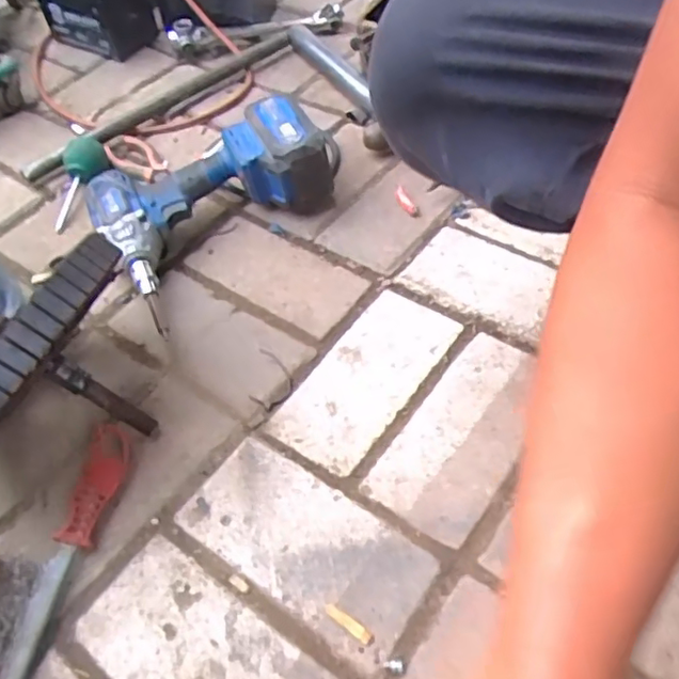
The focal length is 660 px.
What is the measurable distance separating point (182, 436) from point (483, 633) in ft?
0.88

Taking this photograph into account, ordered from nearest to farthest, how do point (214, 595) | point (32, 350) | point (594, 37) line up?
point (594, 37) → point (32, 350) → point (214, 595)

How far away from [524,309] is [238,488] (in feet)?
0.96

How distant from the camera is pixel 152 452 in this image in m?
0.53

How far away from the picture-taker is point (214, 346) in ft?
1.93

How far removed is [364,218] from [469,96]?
0.33 m

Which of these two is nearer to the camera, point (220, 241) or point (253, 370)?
point (253, 370)

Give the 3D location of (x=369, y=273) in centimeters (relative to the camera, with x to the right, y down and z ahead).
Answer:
(2.9, -6.3, 63.8)

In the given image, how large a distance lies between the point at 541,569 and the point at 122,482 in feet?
1.19

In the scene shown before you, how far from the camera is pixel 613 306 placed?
250 mm

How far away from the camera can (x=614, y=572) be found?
0.24 m

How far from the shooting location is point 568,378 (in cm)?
25.8

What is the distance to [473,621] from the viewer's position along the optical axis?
43.4 centimetres

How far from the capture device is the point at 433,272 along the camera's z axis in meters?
0.63

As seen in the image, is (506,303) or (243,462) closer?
(243,462)

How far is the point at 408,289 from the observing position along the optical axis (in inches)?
24.43

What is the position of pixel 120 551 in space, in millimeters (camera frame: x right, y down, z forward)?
(-160, 155, 483)

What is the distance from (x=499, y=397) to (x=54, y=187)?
55.3 centimetres

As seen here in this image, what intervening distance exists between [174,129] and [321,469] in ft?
1.62

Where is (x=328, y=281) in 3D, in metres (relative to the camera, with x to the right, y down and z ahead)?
(-0.011, -0.056, 0.635)

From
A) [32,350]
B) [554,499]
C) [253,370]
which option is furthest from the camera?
[253,370]

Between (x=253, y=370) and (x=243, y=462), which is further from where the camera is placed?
(x=253, y=370)

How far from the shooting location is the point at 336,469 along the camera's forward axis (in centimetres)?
51.5
